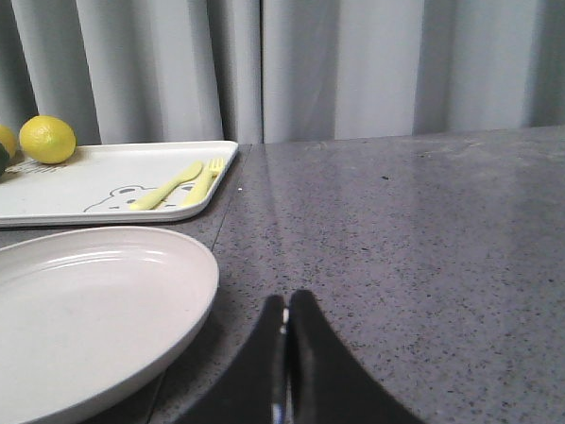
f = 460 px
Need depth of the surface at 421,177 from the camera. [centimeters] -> 52.1 cm.
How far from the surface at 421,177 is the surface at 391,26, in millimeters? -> 256 mm.
